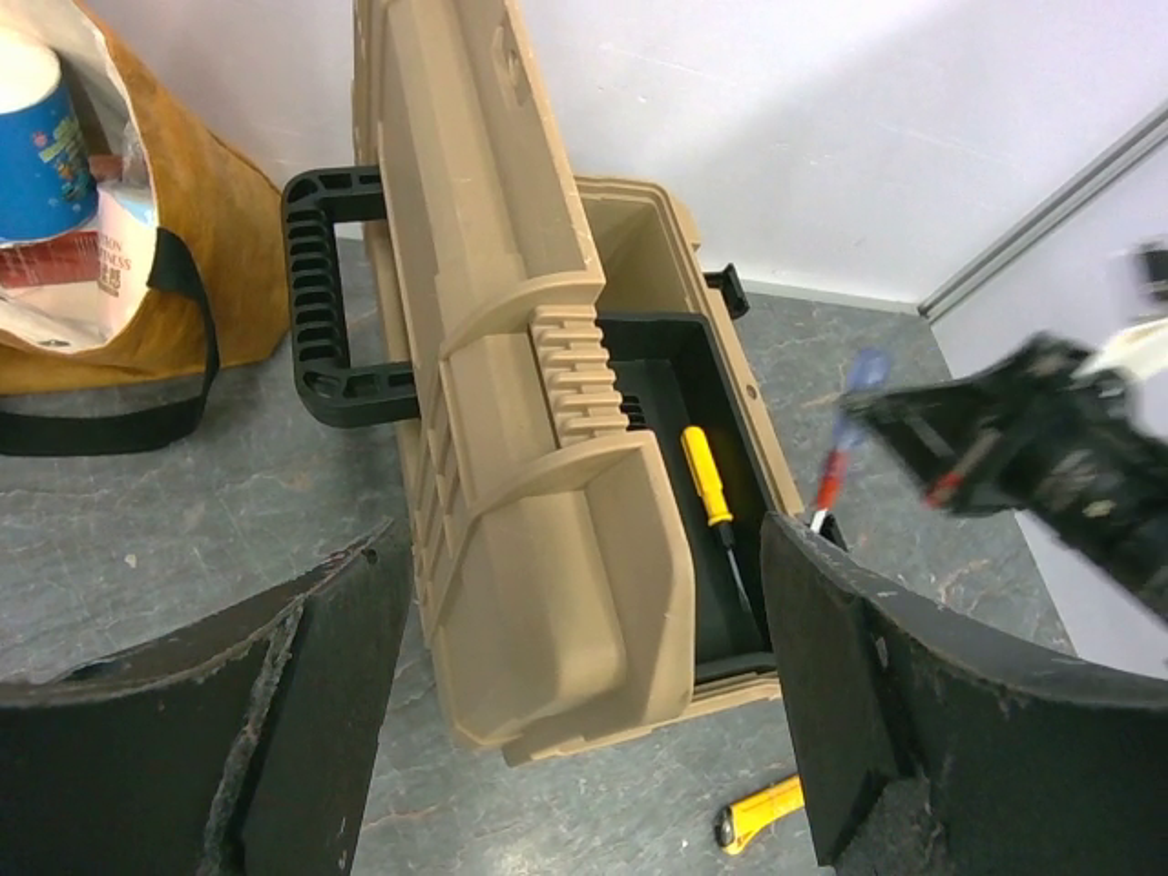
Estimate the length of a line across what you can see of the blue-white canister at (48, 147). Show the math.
True span: about 12.6 cm
Opposite edges: (48, 48), (48, 236)
Span in pixels = 236 - 48 = 188 px
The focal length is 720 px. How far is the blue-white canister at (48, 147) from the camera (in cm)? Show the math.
Distance = focal length * true span / span in pixels = 720 * 12.6 / 188 = 48.3 cm
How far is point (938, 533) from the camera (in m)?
0.835
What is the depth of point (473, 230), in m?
0.242
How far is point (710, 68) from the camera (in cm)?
64.7
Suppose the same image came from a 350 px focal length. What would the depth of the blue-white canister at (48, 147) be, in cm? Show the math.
Distance = focal length * true span / span in pixels = 350 * 12.6 / 188 = 23.5 cm
